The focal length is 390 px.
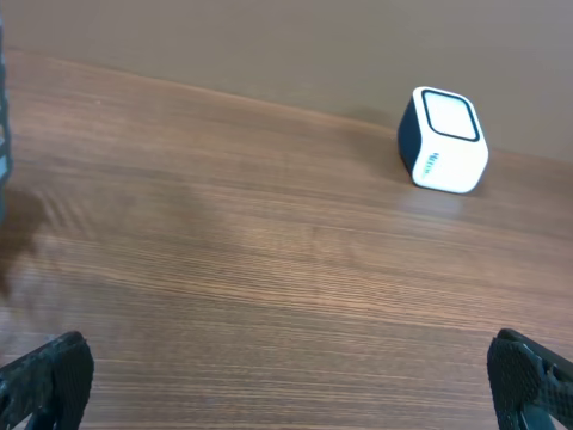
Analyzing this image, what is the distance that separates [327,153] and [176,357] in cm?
33.2

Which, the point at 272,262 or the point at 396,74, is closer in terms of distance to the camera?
the point at 272,262

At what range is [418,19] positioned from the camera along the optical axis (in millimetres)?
523

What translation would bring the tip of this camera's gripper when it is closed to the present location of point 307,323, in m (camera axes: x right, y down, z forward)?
(0.015, 0.045, 0.189)

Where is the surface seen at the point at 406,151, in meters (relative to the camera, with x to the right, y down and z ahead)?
(0.158, -0.084, 0.507)

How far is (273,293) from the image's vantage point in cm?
29.9

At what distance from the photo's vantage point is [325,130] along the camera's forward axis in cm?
55.1

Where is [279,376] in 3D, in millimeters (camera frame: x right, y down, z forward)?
(-4, 103, 246)

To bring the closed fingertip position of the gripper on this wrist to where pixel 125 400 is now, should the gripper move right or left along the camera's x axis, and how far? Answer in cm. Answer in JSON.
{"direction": "left", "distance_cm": 9.0}

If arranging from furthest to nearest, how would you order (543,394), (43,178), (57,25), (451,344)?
1. (57,25)
2. (43,178)
3. (451,344)
4. (543,394)

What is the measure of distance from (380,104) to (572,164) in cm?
37.9

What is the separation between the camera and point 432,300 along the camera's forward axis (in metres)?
0.330

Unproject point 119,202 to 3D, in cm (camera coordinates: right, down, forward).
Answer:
(-14.5, -1.1, 34.0)

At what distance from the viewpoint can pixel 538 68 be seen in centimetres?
56.6

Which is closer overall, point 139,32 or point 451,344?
point 451,344

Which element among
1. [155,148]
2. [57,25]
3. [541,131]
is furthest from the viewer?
[541,131]

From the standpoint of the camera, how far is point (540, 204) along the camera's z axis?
0.522 metres

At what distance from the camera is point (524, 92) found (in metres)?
0.589

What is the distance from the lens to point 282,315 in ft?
0.931

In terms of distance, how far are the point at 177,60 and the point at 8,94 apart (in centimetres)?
21.2

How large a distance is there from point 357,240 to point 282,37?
1.059ft

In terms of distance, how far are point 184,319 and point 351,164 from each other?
1.000 ft

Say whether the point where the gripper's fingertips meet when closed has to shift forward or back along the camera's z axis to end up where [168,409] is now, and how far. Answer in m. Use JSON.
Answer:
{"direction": "forward", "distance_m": 0.122}

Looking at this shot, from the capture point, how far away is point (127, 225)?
32.2 centimetres

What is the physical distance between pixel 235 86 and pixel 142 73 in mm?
134

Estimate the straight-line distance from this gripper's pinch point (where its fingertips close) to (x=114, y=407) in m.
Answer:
0.166

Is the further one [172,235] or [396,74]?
[396,74]
